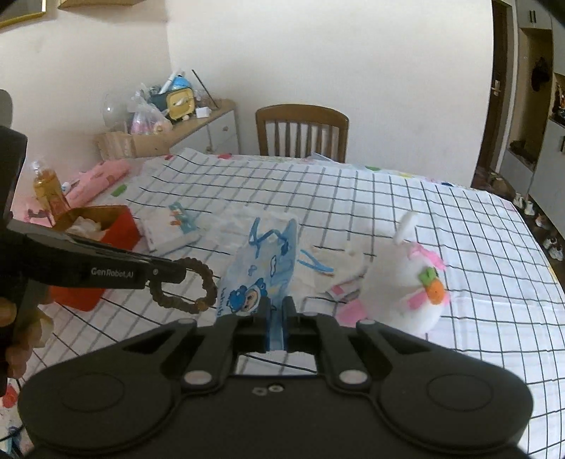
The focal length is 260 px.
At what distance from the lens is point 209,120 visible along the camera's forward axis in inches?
38.73

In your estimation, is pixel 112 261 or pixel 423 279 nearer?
pixel 112 261

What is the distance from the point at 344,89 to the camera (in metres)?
1.030

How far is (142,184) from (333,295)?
545 millimetres

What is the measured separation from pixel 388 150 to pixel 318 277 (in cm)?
109.0

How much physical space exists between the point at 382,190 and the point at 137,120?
81.2 centimetres

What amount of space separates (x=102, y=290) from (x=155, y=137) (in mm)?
589

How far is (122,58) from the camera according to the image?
76.9 centimetres

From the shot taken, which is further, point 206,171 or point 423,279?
point 206,171

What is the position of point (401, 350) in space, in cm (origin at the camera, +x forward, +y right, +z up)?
(7.1, 3.9, -3.5)

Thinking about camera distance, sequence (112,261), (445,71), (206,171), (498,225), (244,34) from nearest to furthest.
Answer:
(112,261), (498,225), (206,171), (445,71), (244,34)

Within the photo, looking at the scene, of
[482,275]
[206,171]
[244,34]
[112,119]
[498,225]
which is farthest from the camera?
[244,34]

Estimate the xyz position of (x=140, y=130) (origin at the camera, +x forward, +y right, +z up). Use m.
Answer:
(0.771, -0.478, 0.384)

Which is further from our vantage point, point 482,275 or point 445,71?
point 445,71

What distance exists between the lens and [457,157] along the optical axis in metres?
1.058

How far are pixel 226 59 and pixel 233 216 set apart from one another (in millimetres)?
1045

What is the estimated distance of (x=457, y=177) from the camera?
1118mm

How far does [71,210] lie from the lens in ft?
1.358

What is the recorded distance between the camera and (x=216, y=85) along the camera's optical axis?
114.2 cm

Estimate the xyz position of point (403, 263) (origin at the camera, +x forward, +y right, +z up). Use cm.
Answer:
(23.0, 12.0, -2.1)

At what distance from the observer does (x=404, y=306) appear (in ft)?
0.644

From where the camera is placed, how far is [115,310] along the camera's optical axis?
0.300 metres

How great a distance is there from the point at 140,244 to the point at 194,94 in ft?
3.192
